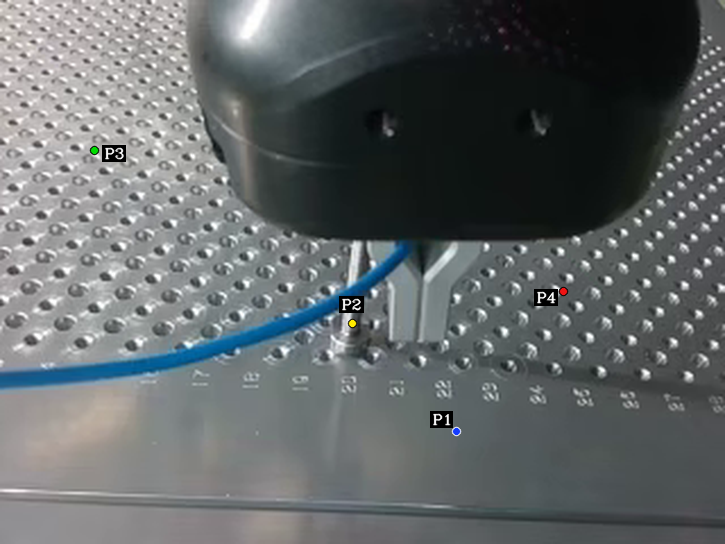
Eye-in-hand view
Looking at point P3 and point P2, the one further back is point P3.
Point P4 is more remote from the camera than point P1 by 6.8 cm.
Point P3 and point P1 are 25.3 cm apart.
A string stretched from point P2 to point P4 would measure 11.5 cm.
